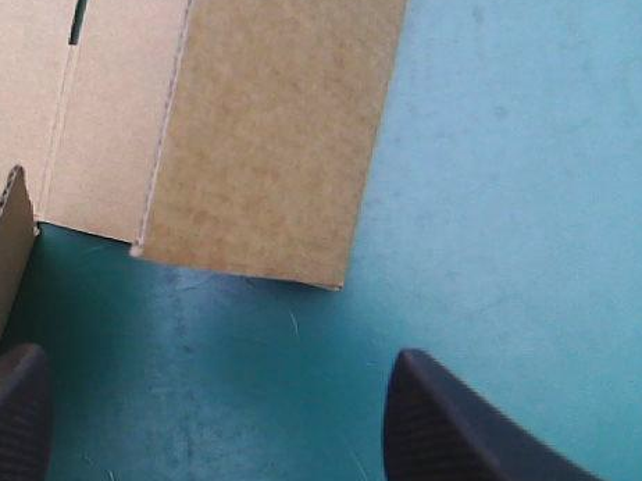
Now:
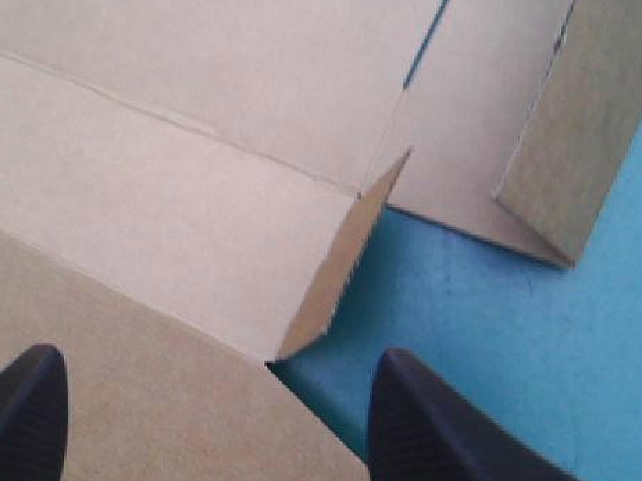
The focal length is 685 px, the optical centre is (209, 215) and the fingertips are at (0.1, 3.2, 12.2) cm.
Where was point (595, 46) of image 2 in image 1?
out of view
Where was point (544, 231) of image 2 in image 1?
[268, 267]
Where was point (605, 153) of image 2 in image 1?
[348, 112]
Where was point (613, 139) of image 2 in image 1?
[358, 87]
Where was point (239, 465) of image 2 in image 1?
out of view
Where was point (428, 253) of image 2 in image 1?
[151, 296]
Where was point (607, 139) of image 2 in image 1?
[348, 89]
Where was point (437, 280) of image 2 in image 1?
[168, 332]
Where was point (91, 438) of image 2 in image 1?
out of view
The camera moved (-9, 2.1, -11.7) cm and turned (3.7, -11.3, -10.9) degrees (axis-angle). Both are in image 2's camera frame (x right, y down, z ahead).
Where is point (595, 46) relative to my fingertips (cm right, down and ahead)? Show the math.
Same point in image 1: out of view, so can't triangulate
Estimated depth: about 26.1 cm
Right of the camera: about 14.5 cm
Down from the camera: about -6.4 cm
Offset = (right, down, depth) - fingertips = (14.5, -6.4, 26.1) - (0.1, 3.2, 12.2) = (14.4, -9.6, 13.9) cm
Between the fingers? no
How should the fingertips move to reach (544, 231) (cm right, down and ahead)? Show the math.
Same point in image 1: (268, 267)
Lens distortion: small
With the camera's turn undone = (268, 267) rotated by (-3.7, 11.3, 10.9) degrees = (393, 338)
Disparity in x = 393 - 544 = -151 px
Pixels from centre = 393 - 209 = 184 px
Depth = (focal length * move right - pixels from centre * move ahead) / disparity = (685 * (-9) - 184 * (-11.7)) / (-151) = (-6165 - (-2152.8)) / (-151) = -4012.2 / (-151) = 26.6 cm
Right of the camera = (x - centre x) * depth / focal length = (544 - 209) * 26.6 / 685 = 13.0 cm
Down from the camera = (y - centre y) * depth / focal length = (231 - 215) * 26.6 / 685 = 0.6 cm
Offset = (right, down, depth) - fingertips = (13.0, 0.6, 26.6) - (0.1, 3.2, 12.2) = (12.9, -2.6, 14.4) cm
Between the fingers? no
